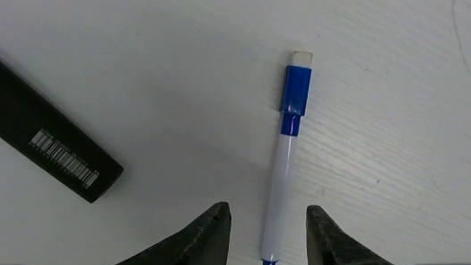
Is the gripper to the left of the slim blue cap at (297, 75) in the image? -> yes
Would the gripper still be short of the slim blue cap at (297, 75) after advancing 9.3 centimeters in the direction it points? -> no
